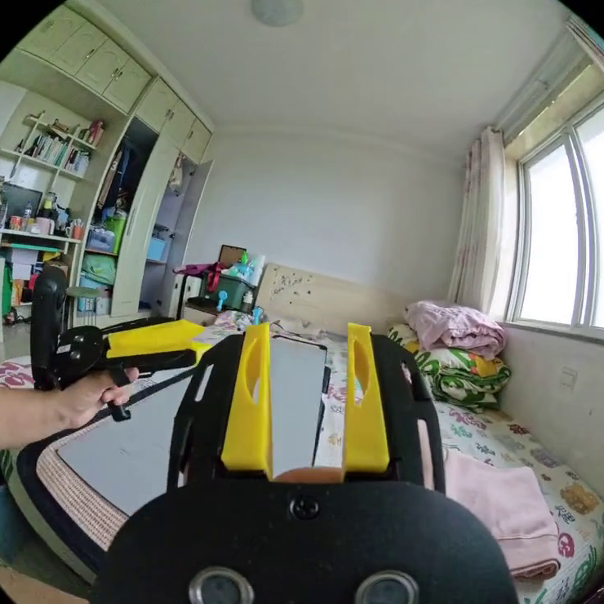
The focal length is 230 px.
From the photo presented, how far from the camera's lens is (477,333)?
1323mm

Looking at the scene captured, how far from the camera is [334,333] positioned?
2.799 m

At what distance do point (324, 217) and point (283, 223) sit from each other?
541 millimetres

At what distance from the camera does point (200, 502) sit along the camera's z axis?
0.127ft

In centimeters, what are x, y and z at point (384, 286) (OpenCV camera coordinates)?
(101.8, -21.0, 274.6)

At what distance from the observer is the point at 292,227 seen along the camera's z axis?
2.980 m

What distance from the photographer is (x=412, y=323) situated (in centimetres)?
196.1

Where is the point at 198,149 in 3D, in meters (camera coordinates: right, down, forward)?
(-1.667, -2.521, 3.150)

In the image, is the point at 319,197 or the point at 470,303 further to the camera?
the point at 319,197

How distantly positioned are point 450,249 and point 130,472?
3.330m

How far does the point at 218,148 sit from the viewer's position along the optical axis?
10.682 feet

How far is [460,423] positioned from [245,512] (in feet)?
4.598

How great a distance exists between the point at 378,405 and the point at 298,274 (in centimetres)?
288.5

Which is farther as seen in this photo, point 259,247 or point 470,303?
point 259,247

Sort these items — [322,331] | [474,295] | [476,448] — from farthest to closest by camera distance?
[322,331]
[474,295]
[476,448]

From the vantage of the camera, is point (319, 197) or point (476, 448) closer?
point (476, 448)

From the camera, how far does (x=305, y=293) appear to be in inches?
113.92

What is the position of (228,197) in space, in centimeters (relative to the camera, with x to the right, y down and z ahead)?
(-107.9, -154.7, 316.1)

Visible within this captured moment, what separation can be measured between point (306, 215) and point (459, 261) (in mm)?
1970

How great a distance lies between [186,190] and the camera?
3282 millimetres

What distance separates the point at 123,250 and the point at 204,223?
48.75 inches

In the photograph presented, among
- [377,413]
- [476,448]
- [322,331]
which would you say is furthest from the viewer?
[322,331]

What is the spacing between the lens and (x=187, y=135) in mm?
2794
